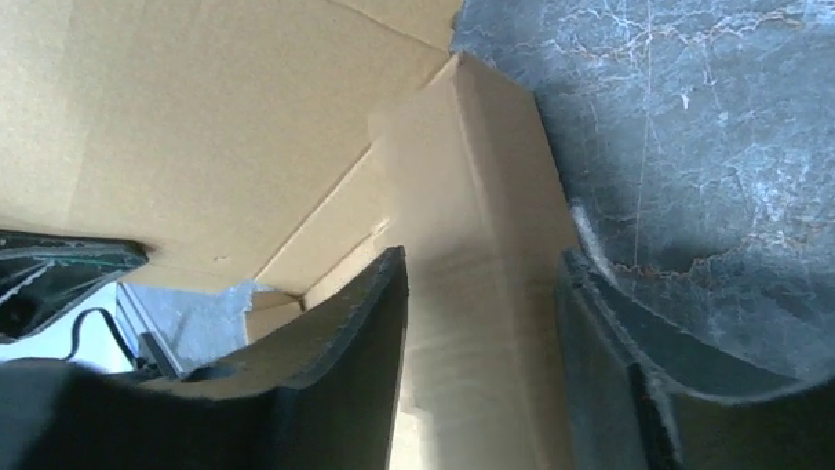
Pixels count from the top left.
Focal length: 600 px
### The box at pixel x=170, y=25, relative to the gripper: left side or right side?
left

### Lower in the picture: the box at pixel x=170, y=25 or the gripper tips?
the gripper tips

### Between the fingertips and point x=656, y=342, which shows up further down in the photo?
point x=656, y=342

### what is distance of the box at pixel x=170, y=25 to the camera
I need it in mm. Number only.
157

